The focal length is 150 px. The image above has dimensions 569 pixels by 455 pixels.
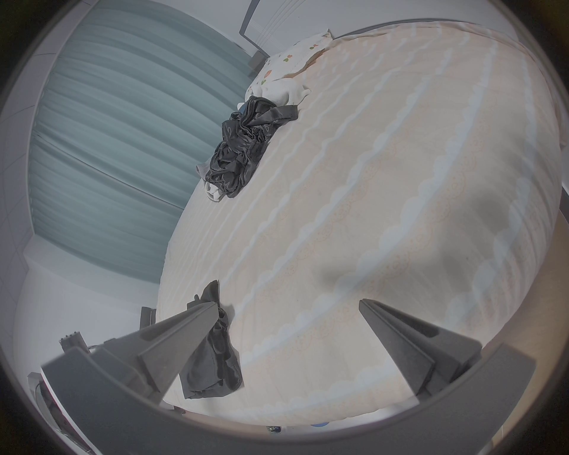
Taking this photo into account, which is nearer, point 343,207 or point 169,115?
point 343,207

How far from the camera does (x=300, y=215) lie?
0.202 m

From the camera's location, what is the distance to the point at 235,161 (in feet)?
1.137

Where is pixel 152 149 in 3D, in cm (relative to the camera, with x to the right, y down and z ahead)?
(-127.4, -76.2, 109.3)

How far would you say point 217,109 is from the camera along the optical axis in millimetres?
1144

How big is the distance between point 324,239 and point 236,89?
5.489 ft

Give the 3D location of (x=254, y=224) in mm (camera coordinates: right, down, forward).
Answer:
(-54, -6, 275)

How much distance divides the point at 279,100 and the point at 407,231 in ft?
1.363

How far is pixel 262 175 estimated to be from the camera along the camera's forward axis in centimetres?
32.8

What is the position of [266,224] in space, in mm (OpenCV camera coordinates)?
(-29, -6, 249)

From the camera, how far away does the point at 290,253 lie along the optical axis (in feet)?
0.622

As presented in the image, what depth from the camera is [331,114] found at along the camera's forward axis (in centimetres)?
23.0

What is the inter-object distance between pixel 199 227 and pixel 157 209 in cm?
143.0

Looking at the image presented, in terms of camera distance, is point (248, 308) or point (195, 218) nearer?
point (248, 308)

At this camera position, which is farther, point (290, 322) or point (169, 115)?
point (169, 115)

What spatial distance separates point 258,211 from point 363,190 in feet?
0.615

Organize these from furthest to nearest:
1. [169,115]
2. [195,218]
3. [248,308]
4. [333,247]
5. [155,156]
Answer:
[155,156]
[169,115]
[195,218]
[248,308]
[333,247]

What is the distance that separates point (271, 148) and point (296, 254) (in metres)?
0.285

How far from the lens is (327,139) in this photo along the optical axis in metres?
0.215

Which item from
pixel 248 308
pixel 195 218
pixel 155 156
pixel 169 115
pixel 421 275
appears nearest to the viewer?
pixel 421 275

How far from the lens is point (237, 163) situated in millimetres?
347

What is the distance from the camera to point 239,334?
20.1cm

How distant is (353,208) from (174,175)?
1784mm
